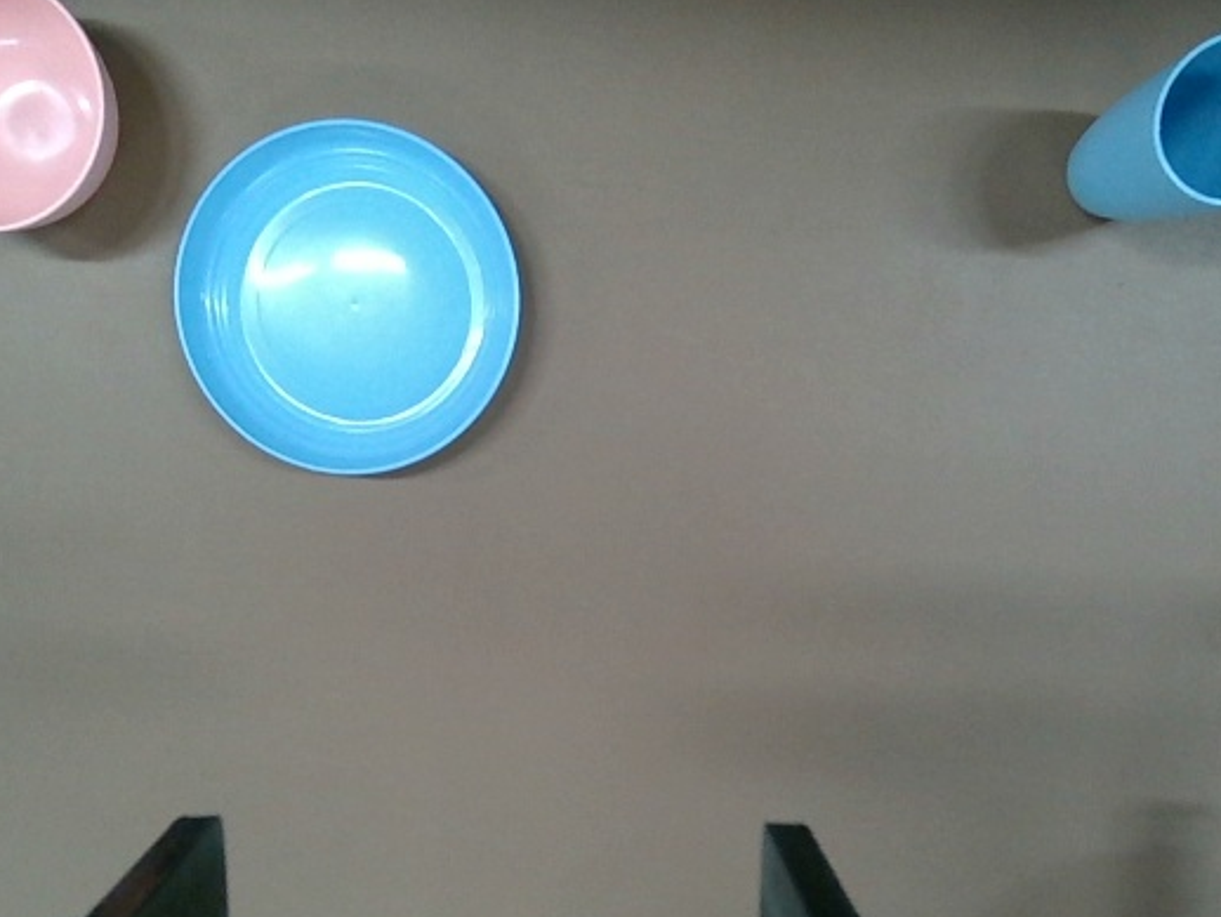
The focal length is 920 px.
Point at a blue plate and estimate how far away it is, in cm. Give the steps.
Pixel: (345, 279)
Edge pixels: (346, 121), (346, 472)
Size in the image = 472 - 121 = 351 px
Actual size ≈ 19.8 cm
Distance = focal length · actual size / size in the image = 920 · 19.8 / 351 = 51.9 cm
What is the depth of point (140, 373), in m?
0.549
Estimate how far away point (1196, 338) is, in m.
0.529
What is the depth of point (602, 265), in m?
0.533
